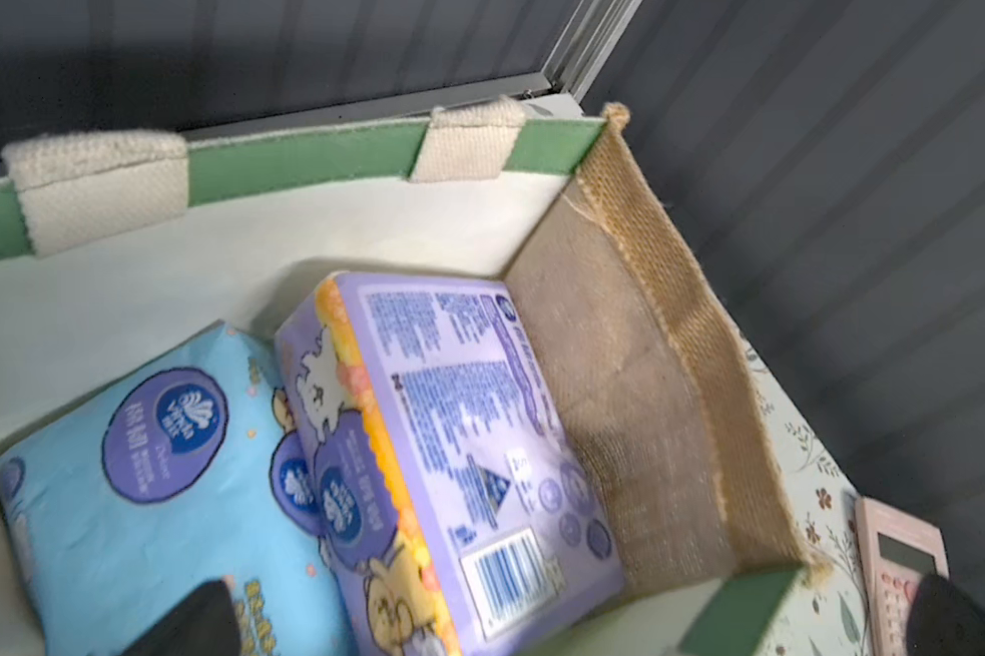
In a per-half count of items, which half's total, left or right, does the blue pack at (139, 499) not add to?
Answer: Right.
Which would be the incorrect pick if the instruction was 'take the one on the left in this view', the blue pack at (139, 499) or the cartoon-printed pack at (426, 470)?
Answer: The cartoon-printed pack.
